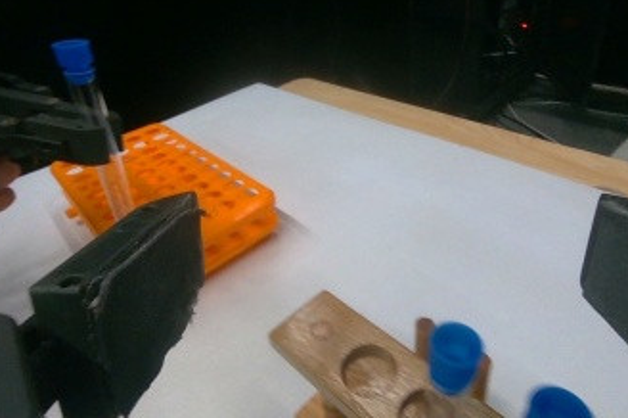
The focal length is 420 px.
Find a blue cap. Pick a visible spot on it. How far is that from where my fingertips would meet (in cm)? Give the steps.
Where the fingertips would meet: pixel (382, 211), depth ≈ 11.2 cm
Blue cap: pixel (456, 344), depth ≈ 12.8 cm
Forward = object depth - fingertip depth = 12.8 - 11.2 = 1.6 cm
Right of the fingertips ≈ 2.4 cm
Down from the fingertips ≈ 4.2 cm
Straight-line distance = sqrt(forward^2 + right^2 + down^2) = sqrt(1.6^2 + 2.4^2 + 4.2^2) = 5.1 cm
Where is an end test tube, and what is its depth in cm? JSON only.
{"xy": [71, 48], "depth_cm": 20.8}
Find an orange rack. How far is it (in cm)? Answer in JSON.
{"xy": [171, 167], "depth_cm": 40.3}
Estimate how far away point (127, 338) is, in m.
0.06
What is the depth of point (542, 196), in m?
0.38
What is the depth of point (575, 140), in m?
1.65
